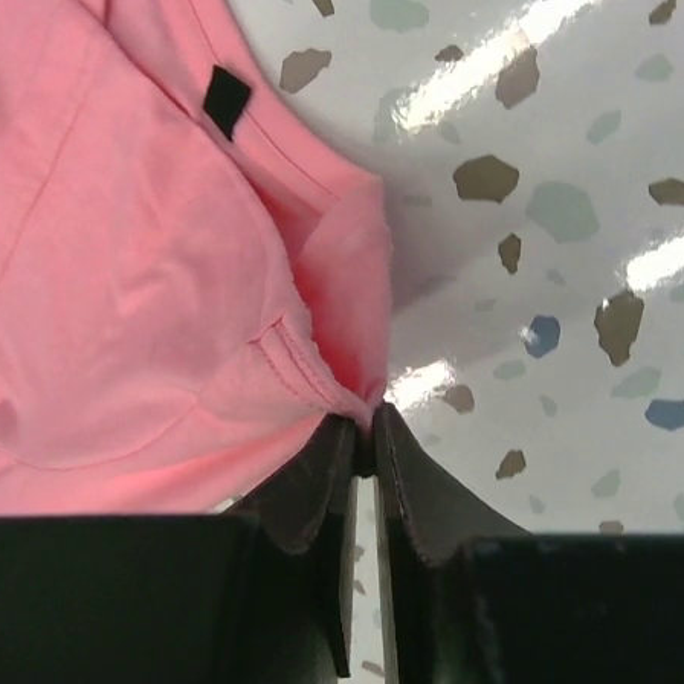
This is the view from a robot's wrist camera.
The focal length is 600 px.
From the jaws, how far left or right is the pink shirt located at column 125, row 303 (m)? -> 0.101 left
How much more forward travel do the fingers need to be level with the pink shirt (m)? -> 0.089
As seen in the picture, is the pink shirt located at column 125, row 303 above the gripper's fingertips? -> yes
